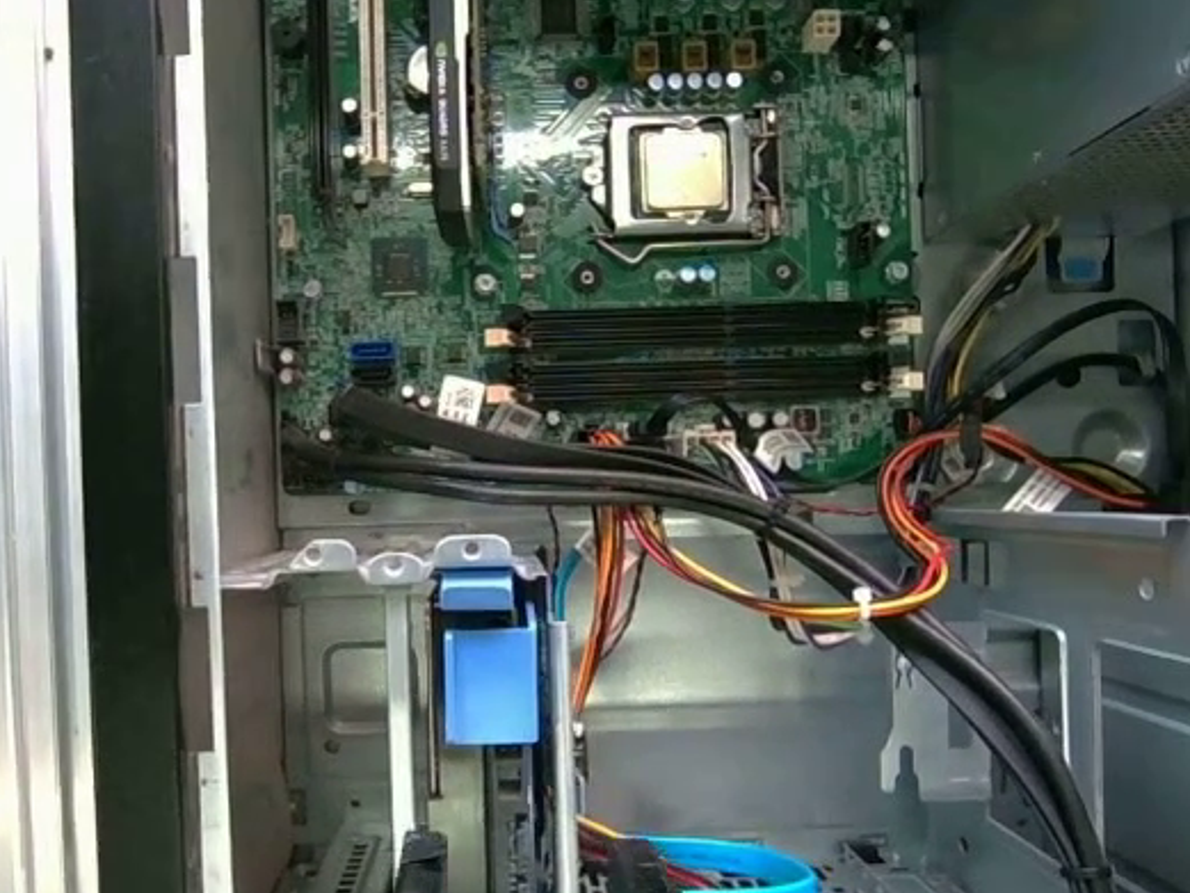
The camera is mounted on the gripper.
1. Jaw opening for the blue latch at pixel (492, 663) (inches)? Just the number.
0.9
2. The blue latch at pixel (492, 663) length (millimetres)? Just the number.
40
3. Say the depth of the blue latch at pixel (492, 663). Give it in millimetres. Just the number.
205
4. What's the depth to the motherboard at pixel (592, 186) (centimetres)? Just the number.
34.1
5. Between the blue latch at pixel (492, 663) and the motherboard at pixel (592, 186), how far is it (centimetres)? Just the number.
21.1
